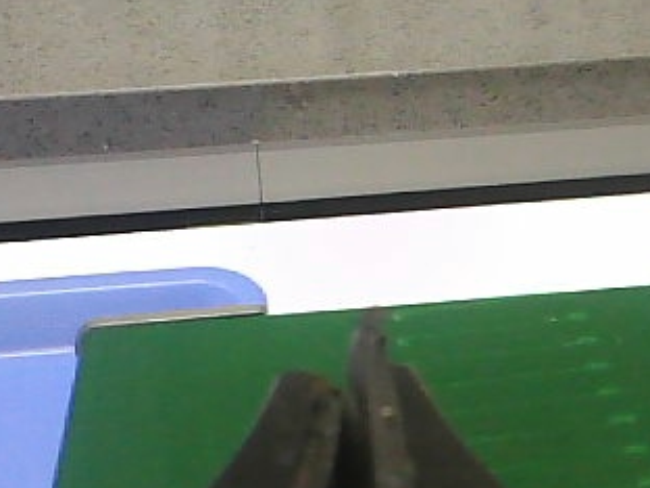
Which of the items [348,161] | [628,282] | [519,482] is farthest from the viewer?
[348,161]

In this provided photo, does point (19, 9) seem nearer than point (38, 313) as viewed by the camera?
No

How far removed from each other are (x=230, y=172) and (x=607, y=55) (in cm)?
22.9

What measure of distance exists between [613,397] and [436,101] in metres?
0.24

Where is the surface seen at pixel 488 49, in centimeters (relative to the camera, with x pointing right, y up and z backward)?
(9.6, 11.4, -59.2)

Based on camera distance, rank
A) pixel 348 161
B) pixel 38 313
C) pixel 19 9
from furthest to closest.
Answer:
pixel 19 9
pixel 348 161
pixel 38 313

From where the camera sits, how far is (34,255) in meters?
0.60

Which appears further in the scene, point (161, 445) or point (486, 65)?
point (486, 65)

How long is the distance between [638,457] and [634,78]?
281 millimetres

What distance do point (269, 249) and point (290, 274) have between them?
0.03 m

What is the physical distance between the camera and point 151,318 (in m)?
0.44

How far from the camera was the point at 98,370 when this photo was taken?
0.42 m

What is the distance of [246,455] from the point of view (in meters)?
0.10

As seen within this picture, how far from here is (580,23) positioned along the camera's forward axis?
2.018 ft

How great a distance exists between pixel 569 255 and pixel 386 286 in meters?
0.11

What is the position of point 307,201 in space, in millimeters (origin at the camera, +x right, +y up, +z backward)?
(-11, 26, -625)

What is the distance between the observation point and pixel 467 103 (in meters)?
0.58

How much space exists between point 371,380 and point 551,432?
0.933 feet

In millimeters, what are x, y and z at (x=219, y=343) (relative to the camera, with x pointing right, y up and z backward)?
(-44, -41, -427)

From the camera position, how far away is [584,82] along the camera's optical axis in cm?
58.0

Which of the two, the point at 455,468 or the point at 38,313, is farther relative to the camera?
the point at 38,313

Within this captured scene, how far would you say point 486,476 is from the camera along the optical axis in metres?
0.09

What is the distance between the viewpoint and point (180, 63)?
0.59m
